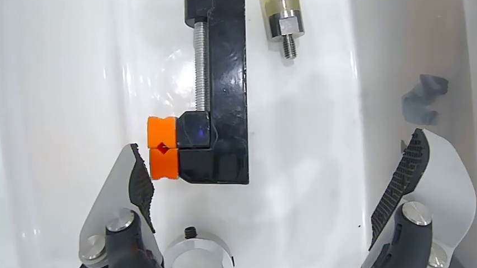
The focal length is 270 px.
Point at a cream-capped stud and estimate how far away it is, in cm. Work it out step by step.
Location: (281, 3)
Opposite edges: (263, 14), (300, 8)
Apparent size = √((300 - 263)² + (14 - 8)²) = 37 px
Physical size ≈ 2.7 cm
Depth = focal length · physical size / apparent size = 270 · 2.7 / 37 = 19.7 cm
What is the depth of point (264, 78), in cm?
19.7
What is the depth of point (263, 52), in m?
0.197
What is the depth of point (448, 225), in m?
0.083
